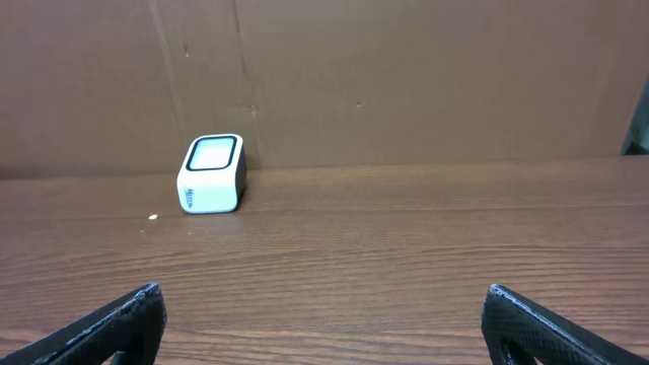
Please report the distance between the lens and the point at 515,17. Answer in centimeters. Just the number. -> 51.5
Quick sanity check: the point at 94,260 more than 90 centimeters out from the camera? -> No.
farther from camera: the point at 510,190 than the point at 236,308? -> Yes.
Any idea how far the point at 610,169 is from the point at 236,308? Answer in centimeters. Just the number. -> 63.6
